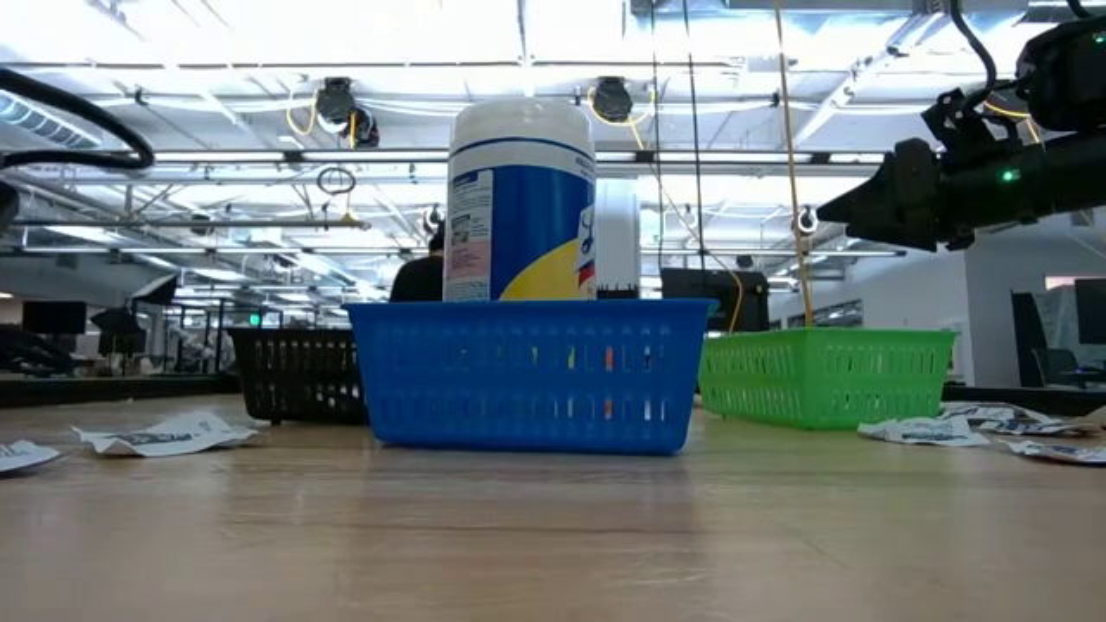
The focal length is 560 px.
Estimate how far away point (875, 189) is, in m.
0.471
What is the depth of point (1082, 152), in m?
0.404
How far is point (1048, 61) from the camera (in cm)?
42.3
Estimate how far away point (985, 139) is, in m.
0.449
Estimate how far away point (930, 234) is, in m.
0.530
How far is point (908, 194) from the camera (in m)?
0.421
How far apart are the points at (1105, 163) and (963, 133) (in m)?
0.090
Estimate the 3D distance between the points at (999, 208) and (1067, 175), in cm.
4.4
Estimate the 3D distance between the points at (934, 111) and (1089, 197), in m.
0.123
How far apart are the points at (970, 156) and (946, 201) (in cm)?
6.0
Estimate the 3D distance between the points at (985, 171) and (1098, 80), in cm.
8.4
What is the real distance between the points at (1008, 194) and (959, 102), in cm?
8.1
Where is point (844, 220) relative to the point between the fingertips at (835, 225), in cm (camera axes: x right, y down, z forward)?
-1.8, 0.3, -5.1
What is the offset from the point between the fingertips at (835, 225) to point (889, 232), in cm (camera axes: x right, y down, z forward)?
5.4, 0.6, 0.4
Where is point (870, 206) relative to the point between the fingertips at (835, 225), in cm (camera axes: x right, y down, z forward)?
-0.5, -0.6, -6.8
